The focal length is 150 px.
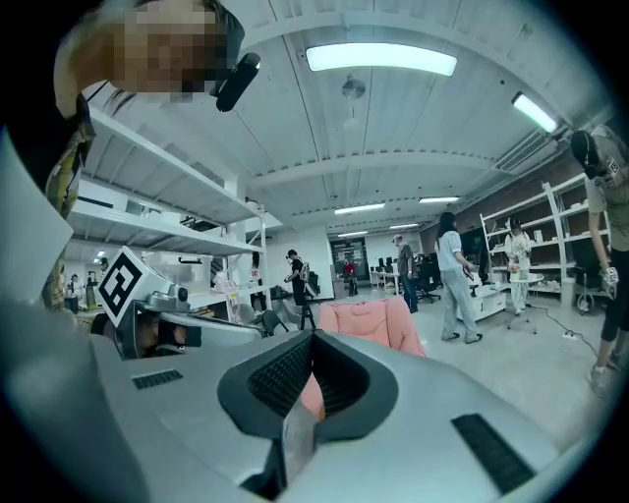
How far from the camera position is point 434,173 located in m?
2.522

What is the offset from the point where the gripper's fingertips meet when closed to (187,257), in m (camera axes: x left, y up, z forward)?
(0.822, 0.039, 0.683)

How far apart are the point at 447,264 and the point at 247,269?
2536 mm

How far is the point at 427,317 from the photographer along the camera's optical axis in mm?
2321

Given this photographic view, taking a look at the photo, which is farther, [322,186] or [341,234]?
[341,234]

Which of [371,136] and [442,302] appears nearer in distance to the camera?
[371,136]

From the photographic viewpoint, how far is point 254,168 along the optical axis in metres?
2.199

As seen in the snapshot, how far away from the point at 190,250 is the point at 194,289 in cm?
50.1

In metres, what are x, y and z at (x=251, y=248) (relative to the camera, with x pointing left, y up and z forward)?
(0.634, 0.075, 1.410)

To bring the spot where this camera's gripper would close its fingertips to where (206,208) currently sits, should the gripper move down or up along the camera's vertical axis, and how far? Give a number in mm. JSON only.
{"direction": "up", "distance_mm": 529}

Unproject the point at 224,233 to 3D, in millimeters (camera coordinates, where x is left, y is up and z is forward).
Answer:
(1199, 298, 1786)

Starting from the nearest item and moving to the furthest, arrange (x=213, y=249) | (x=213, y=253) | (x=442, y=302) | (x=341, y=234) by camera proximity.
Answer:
(x=213, y=249)
(x=213, y=253)
(x=442, y=302)
(x=341, y=234)

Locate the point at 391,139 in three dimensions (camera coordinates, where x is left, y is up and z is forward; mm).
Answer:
(-1177, 1771, 1773)

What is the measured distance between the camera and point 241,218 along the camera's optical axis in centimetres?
167.3

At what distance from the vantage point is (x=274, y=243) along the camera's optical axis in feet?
17.559

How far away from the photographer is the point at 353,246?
5.433m

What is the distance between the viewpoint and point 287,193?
3.144 meters

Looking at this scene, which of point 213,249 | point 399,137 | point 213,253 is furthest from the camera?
point 399,137

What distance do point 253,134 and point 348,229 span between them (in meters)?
4.284

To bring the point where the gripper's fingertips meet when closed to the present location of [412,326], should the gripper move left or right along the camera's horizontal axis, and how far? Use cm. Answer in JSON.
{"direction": "right", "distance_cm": 61.2}

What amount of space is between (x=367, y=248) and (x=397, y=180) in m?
2.851

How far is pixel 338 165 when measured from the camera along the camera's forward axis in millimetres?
2200

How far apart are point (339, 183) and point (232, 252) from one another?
2537 millimetres

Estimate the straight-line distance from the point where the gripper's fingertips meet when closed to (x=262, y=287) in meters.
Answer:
1.550

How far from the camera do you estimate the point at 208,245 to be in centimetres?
101.1

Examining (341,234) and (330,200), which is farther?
(341,234)

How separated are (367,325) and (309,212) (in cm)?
386.6
